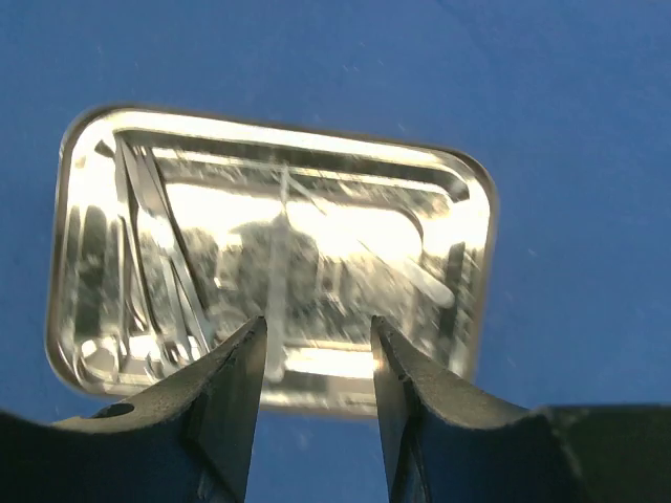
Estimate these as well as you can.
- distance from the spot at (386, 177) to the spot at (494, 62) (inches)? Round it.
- 4 inches.
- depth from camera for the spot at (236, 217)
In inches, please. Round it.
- 9 inches.
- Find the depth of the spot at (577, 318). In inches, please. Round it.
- 10 inches.
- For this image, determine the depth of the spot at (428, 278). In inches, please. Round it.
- 10 inches.
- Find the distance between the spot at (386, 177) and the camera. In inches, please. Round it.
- 10 inches.
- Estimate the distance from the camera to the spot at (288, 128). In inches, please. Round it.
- 9 inches.
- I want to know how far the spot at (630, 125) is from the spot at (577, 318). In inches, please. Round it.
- 5 inches.
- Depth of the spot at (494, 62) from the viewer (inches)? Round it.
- 10 inches.
